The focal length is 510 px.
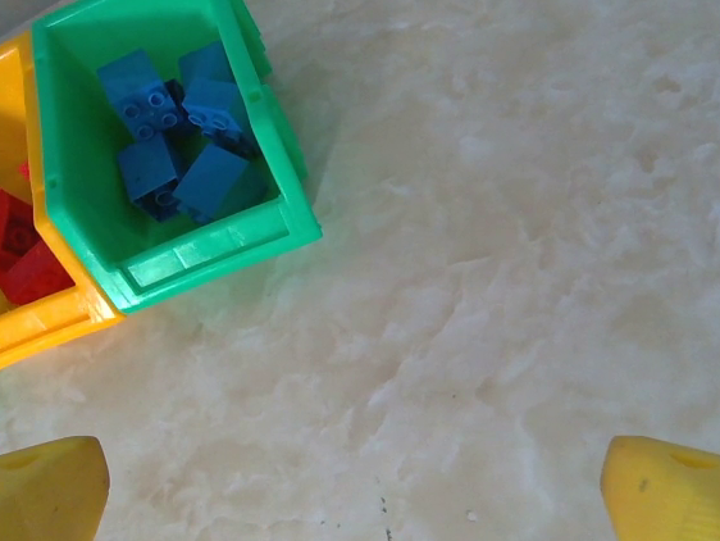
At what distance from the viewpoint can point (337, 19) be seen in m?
0.350

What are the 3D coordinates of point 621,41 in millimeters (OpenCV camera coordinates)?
(153, -134, 294)

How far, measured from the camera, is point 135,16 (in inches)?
11.95

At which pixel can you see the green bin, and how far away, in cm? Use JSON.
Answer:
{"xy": [212, 248], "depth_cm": 26.5}

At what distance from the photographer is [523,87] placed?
0.300 meters

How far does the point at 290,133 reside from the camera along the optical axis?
0.868ft

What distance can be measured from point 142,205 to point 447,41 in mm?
217

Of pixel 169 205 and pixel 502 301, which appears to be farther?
pixel 169 205

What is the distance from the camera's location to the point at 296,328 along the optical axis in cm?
28.4

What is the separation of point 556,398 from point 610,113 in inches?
6.34

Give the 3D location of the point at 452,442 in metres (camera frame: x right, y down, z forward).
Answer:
(0.045, 0.084, 0.247)

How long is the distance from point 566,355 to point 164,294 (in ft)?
0.692

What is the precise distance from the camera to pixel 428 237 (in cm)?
28.3

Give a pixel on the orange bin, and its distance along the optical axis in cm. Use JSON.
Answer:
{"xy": [19, 337], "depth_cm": 28.0}

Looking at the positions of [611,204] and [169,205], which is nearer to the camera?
[611,204]

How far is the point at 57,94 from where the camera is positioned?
0.909 ft

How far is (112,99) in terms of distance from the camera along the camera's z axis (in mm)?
285

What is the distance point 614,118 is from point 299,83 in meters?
0.196

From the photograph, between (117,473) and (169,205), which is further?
(169,205)
